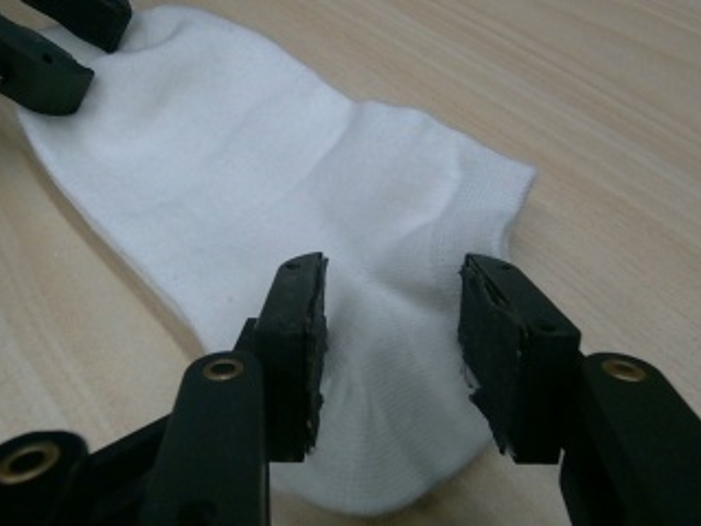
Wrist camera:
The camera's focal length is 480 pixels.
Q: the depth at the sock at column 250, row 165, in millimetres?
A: approximately 137 millimetres
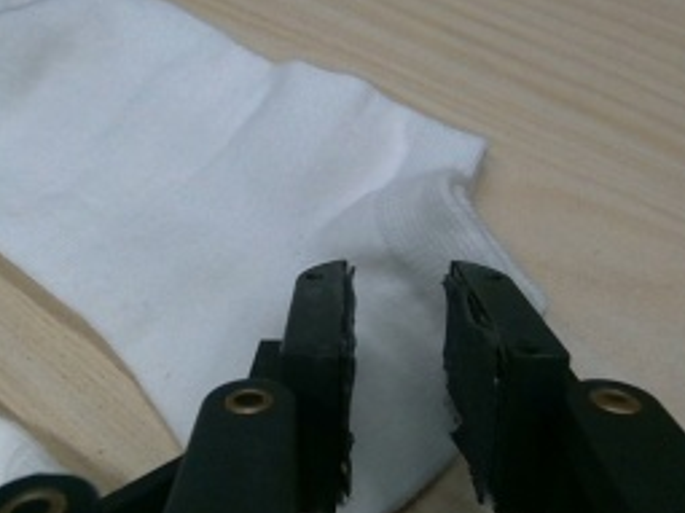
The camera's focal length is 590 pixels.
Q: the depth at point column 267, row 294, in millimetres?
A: approximately 105 millimetres
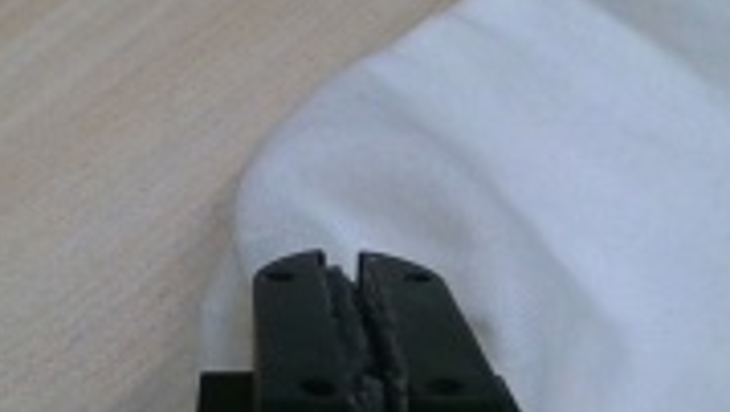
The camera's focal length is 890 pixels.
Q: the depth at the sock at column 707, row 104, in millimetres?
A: approximately 150 millimetres
